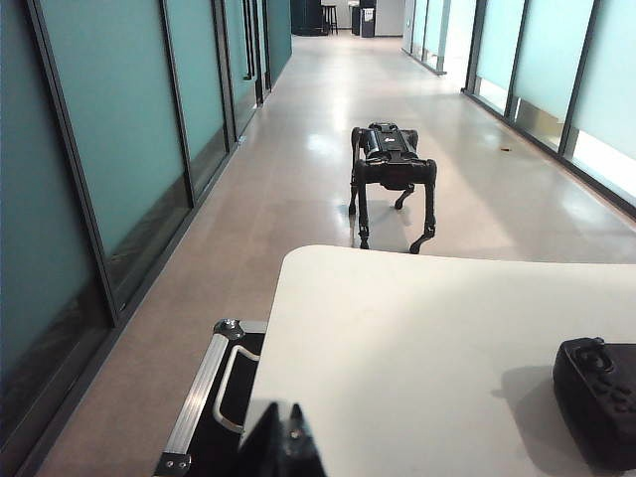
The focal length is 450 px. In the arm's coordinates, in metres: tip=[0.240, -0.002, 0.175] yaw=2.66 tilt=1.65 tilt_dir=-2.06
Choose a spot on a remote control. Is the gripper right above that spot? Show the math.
Remote control: pixel (601, 397)
Going straight down, the gripper lands: below the image
Error right in the image ~ 0.209 m
Error up in the image ~ 0.193 m
Image right, in the arm's axes = (cos(yaw), sin(yaw)) = (cos(2.66), sin(2.66)) = (-0.886, 0.463)
Image up, in the arm's axes = (-sin(yaw), cos(yaw)) = (-0.463, -0.886)
Move = error right * image right + error up * image up = 0.209 * (-0.886, 0.463) + 0.193 * (-0.463, -0.886) = (-0.275, -0.074) m
Goal = tip + move = (0.240, -0.002) + (-0.275, -0.074) = (-0.035, -0.076) m
Length of the move = sqrt((-0.275)**2 + (-0.074)**2) = 0.285 m
Lined up (within 0.02 m)? 0.285 >= 0.02, so no
